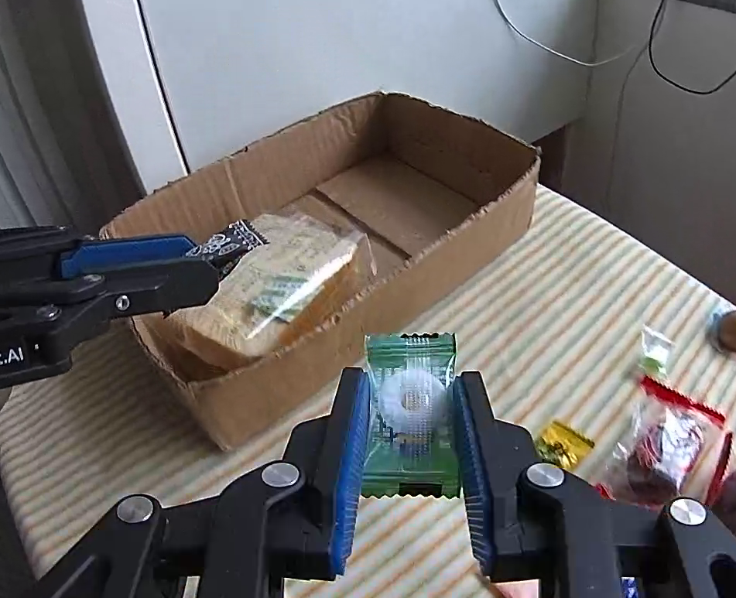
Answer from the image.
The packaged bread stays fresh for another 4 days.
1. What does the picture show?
A gripper holds a green-wrapped candy over a striped table with an open cardboard box containing packaged bread, while another gripper holds a dark packet and more small packets lie to the right.
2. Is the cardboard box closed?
No, it's open.
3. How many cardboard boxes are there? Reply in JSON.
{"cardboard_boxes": 1}
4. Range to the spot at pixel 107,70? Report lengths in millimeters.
266 millimetres.
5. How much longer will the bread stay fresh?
4 days
